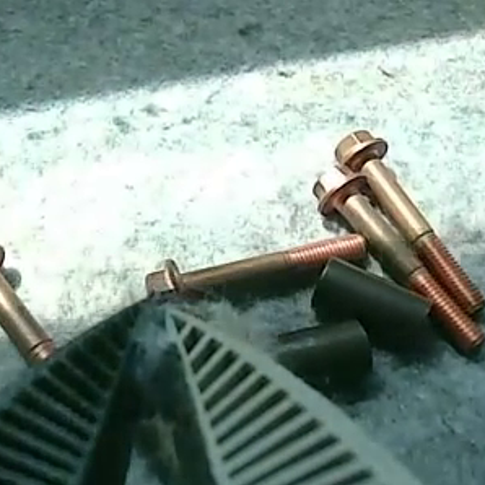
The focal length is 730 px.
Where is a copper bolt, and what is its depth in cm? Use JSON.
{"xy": [310, 257], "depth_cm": 24.2}
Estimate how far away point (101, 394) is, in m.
0.10
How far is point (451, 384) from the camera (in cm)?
22.4
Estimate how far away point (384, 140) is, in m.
0.26
